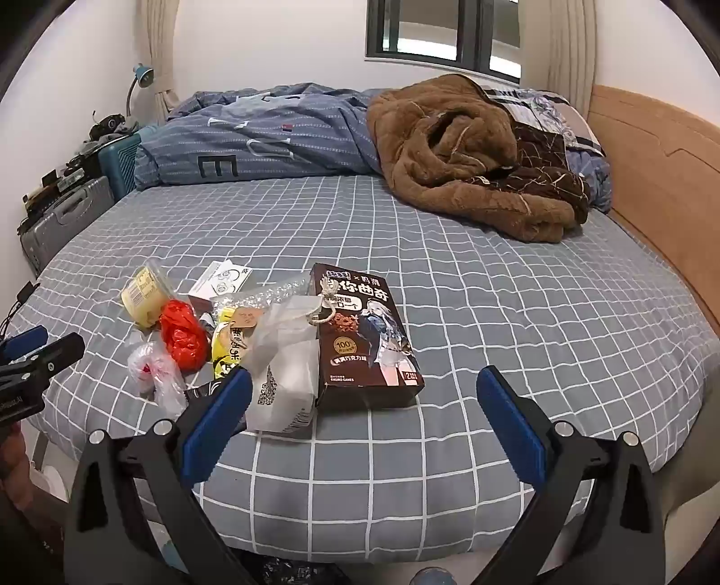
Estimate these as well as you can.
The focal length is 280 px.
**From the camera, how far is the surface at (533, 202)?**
19.7 inches

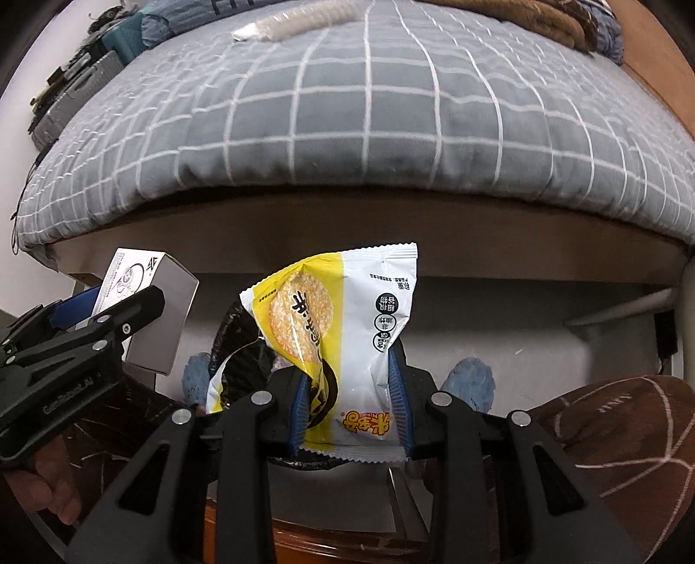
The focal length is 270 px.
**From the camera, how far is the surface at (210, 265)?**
14.7 inches

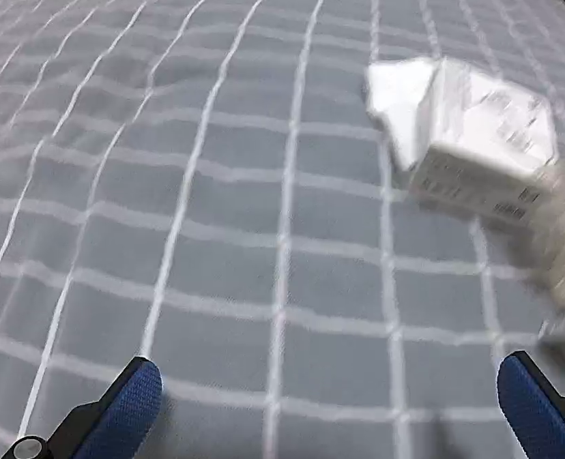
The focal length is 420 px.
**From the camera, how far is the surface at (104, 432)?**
3.1 inches

